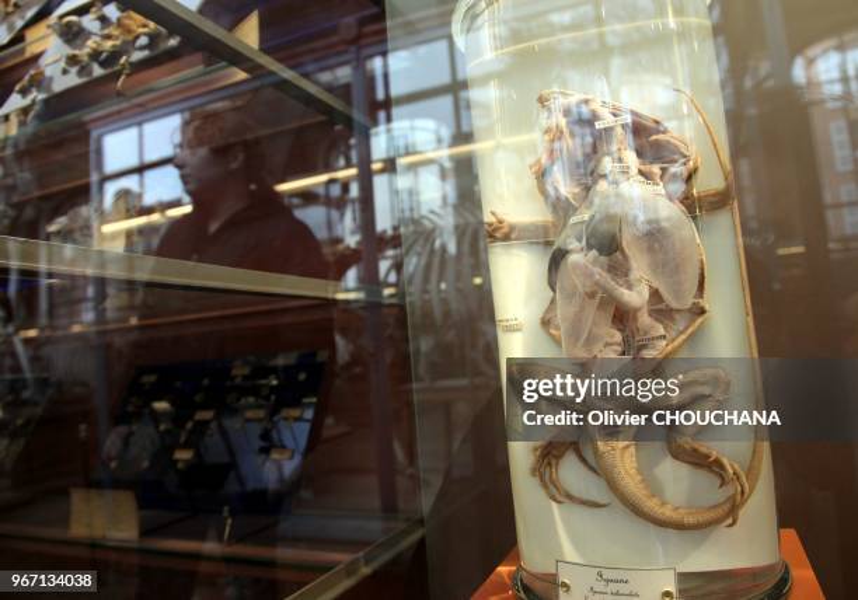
The estimate for the length of the preserved iguana specimen at (630, 285) is 0.41 m.
